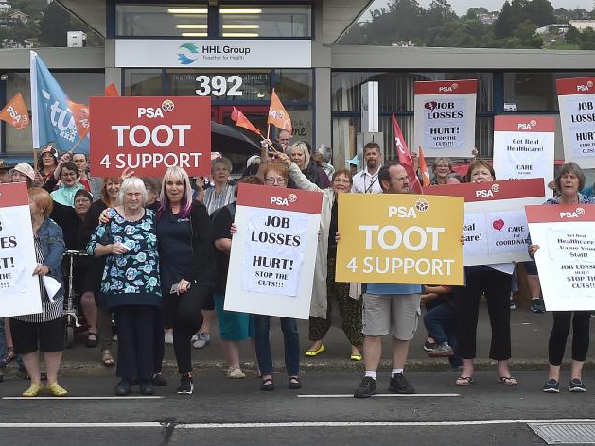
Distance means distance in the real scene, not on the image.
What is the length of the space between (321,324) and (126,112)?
2.74 m

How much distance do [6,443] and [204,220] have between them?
106 inches

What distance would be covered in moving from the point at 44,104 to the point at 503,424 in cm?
752

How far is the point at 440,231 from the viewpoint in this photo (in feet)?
30.6

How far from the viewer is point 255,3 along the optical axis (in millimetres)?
21737

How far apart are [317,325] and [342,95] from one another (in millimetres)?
12224

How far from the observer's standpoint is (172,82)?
70.2 feet

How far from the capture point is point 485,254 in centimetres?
975

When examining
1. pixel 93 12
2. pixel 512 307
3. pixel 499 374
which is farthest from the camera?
pixel 93 12

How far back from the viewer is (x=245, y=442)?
298 inches

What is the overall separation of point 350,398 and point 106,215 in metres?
2.43

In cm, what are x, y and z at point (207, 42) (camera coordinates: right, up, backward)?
(-165, 332, -2129)

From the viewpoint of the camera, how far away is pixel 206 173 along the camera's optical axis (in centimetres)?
1111

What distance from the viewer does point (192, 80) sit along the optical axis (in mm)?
21458

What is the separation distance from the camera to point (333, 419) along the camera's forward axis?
27.2ft

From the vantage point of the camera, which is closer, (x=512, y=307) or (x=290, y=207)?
(x=290, y=207)

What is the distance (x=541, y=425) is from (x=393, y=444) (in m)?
1.18

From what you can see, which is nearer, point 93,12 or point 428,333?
point 428,333

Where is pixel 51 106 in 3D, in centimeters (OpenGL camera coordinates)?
(-289, 137, -1357)

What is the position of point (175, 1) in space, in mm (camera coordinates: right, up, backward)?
(-2262, 4112, -21497)

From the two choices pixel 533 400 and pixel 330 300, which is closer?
pixel 533 400

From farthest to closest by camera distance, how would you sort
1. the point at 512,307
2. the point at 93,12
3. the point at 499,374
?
1. the point at 93,12
2. the point at 512,307
3. the point at 499,374

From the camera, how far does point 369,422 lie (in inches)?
322
